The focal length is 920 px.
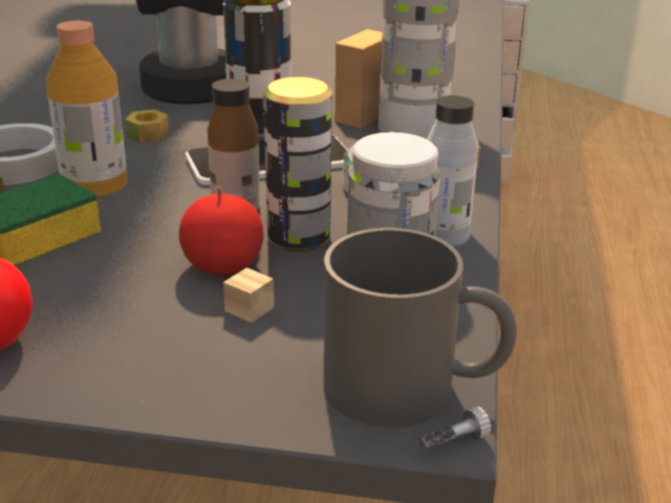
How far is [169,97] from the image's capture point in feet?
3.44

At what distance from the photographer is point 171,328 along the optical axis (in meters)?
0.66

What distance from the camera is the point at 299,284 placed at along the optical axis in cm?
71.5

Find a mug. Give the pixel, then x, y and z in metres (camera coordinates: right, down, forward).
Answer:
(398, 334), at (0.037, 0.048, 0.536)

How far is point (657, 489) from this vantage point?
5.316 feet

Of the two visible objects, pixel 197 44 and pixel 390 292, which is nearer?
pixel 390 292

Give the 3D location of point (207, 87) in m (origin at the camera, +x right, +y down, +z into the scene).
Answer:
(-0.146, -0.186, 1.045)

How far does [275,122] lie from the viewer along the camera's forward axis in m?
0.71

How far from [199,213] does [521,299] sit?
1.56 metres

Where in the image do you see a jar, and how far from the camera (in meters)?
[393,183], 0.684 meters

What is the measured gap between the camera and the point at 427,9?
89.8 cm

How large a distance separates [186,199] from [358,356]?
0.34 metres

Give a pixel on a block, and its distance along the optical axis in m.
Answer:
[249, 294], 0.657 m

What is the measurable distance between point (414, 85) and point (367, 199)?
28.1 centimetres

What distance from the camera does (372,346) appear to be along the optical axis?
21.36 inches

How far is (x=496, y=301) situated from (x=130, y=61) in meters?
0.78

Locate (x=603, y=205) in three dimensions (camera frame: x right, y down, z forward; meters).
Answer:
(0.753, -0.128, 2.590)

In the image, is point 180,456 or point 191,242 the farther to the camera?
point 191,242

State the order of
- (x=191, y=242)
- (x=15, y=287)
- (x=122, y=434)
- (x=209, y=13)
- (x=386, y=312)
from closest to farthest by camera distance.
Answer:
(x=386, y=312) < (x=122, y=434) < (x=15, y=287) < (x=191, y=242) < (x=209, y=13)

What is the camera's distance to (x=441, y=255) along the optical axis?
58.3 centimetres

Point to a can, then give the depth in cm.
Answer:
[298,162], 71.6 cm
